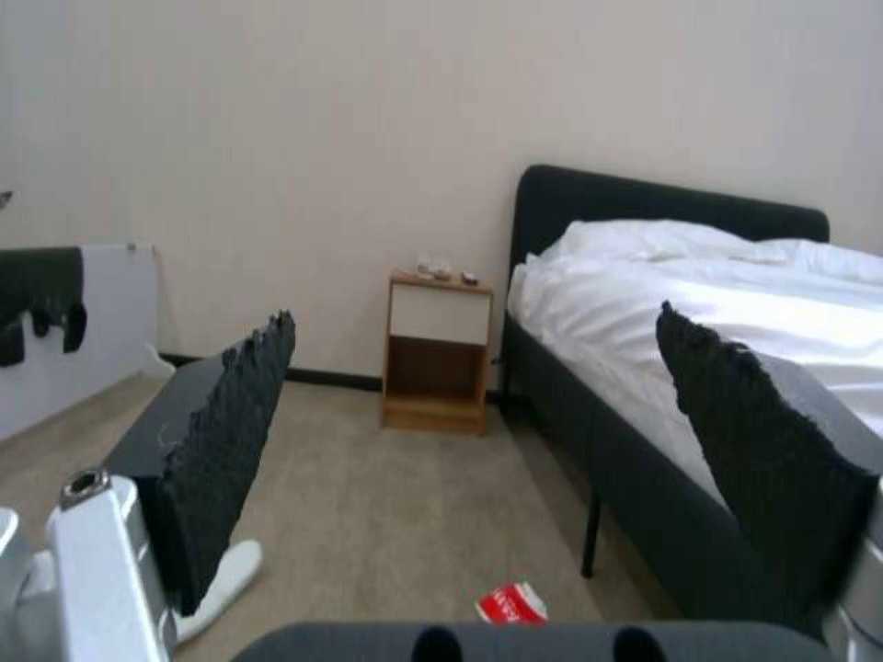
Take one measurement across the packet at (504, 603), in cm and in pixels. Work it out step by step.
Real size: about 14.5 cm
Edge pixels: (476, 603), (544, 603)
Size in the image = 544 - 476 = 68 px
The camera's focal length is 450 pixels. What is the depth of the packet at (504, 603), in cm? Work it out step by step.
Distance = focal length * real size / size in the image = 450 * 14.5 / 68 = 96.0 cm
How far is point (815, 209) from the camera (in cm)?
210.8
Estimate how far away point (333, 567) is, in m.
1.01
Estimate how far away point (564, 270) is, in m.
1.39
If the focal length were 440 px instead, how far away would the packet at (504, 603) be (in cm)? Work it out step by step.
Distance = focal length * real size / size in the image = 440 * 14.5 / 68 = 93.8 cm
